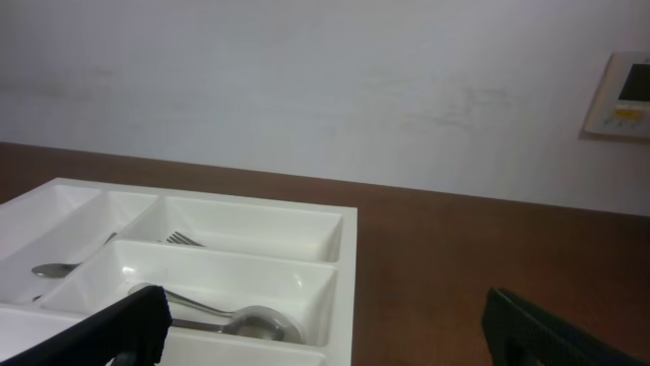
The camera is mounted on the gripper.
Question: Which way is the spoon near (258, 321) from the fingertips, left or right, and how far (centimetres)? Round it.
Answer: 6 left

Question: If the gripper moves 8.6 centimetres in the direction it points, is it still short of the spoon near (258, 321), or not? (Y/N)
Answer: Y

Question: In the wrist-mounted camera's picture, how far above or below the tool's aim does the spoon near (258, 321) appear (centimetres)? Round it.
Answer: 18 down

